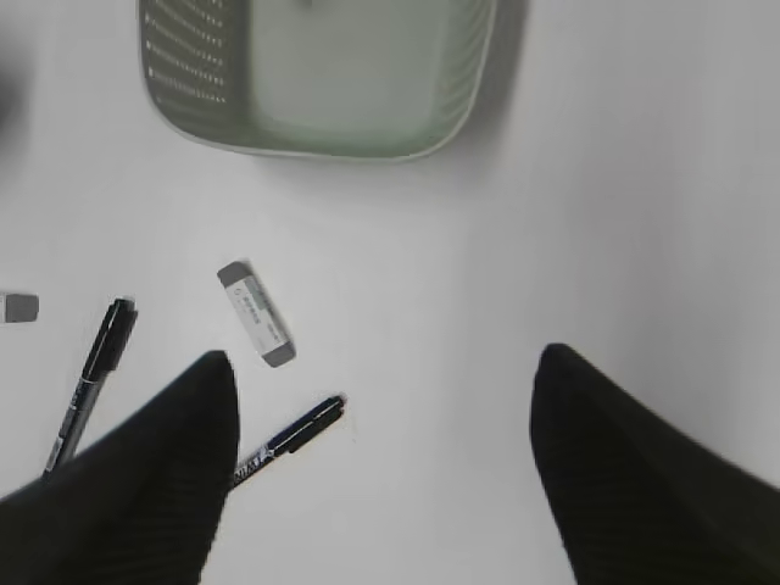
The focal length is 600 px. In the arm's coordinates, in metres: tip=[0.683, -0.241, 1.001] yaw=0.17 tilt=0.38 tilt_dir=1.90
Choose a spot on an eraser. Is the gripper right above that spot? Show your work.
Eraser: at (272, 341)
Where the gripper would land: (403, 292)
Offset right in the picture ≈ -0.075 m
Offset up in the picture ≈ -0.028 m
Picture right, in the arm's axes = (cos(yaw), sin(yaw)) = (cos(0.17), sin(0.17)) = (0.986, 0.169)
Picture up, in the arm's axes = (-sin(yaw), cos(yaw)) = (-0.169, 0.986)
Move = offset right * picture right + offset up * picture up = -0.075 * (0.986, 0.169) + (-0.028) * (-0.169, 0.986) = (-0.069, -0.040) m
Target = tip + move = (0.683, -0.241) + (-0.069, -0.040) = (0.614, -0.281) m
Distance to move = sqrt((-0.069)^2 + (-0.040)^2) = 0.080 m
Lined up (within 0.02 m)? 0.080 >= 0.02, so no
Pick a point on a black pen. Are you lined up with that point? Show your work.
Black pen: at (120, 317)
Where the gripper would land: (403, 292)
Offset right in the picture ≈ -0.161 m
Offset up in the picture ≈ -0.013 m
Picture right, in the arm's axes = (cos(yaw), sin(yaw)) = (cos(0.17), sin(0.17)) = (0.986, 0.169)
Picture up, in the arm's axes = (-sin(yaw), cos(yaw)) = (-0.169, 0.986)
Move = offset right * picture right + offset up * picture up = -0.161 * (0.986, 0.169) + (-0.013) * (-0.169, 0.986) = (-0.157, -0.040) m
Target = tip + move = (0.683, -0.241) + (-0.157, -0.040) = (0.526, -0.281) m
Distance to move = sqrt((-0.157)^2 + (-0.040)^2) = 0.162 m
Lined up (within 0.02 m)? 0.162 >= 0.02, so no
